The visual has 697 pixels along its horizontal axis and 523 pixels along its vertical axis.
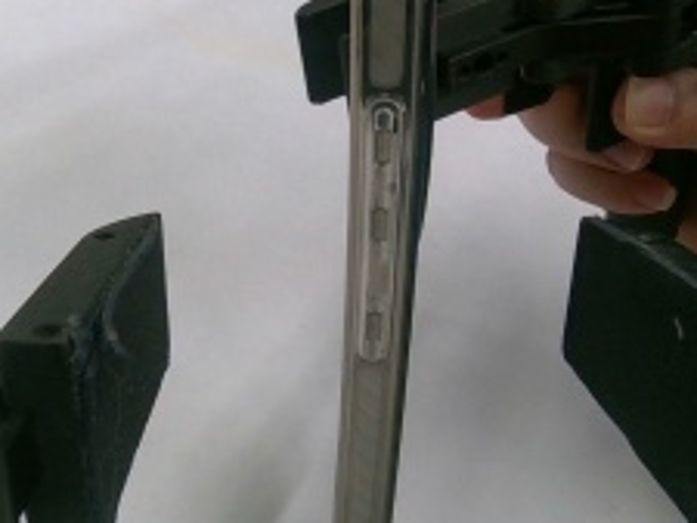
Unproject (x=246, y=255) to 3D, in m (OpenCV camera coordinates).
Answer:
(-0.045, -0.003, 0.294)

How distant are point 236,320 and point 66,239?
0.075 meters

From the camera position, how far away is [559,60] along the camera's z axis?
15.6 cm

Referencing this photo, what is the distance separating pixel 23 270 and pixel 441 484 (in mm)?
179

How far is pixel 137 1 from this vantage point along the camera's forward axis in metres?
0.384

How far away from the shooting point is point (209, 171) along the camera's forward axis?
31.8 centimetres

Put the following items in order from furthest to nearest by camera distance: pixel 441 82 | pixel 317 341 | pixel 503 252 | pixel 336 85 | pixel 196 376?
pixel 503 252
pixel 317 341
pixel 196 376
pixel 336 85
pixel 441 82

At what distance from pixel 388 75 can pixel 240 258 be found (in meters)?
0.208

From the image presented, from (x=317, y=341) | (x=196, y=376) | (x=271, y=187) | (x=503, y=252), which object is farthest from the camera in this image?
(x=503, y=252)

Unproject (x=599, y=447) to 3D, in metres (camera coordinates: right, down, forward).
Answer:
(0.112, 0.083, 0.309)

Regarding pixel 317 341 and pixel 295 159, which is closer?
pixel 317 341

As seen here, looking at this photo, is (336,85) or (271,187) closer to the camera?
(336,85)

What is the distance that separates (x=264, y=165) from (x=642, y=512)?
232mm

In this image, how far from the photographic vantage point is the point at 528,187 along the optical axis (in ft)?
1.388

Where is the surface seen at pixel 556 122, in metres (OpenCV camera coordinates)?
(0.065, -0.044, 0.215)

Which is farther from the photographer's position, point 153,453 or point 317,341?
point 317,341

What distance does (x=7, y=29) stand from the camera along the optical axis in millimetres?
323

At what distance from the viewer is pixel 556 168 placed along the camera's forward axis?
0.238 meters

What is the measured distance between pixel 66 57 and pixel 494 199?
247 mm

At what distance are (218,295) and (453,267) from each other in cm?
12.9

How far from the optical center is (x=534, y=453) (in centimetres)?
29.2

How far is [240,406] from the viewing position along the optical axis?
0.811ft

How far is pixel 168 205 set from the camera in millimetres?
294
